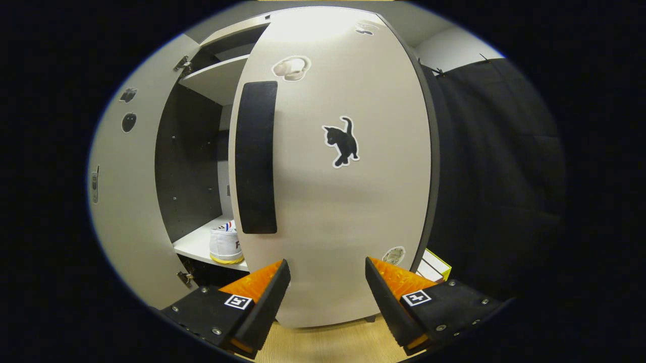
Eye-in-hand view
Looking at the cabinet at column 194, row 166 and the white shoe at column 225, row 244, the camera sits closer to the white shoe.
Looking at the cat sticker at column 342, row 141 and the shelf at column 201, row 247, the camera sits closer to the cat sticker.
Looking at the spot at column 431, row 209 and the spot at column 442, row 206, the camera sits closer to the spot at column 431, row 209.
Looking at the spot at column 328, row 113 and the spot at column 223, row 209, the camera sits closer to the spot at column 328, row 113.
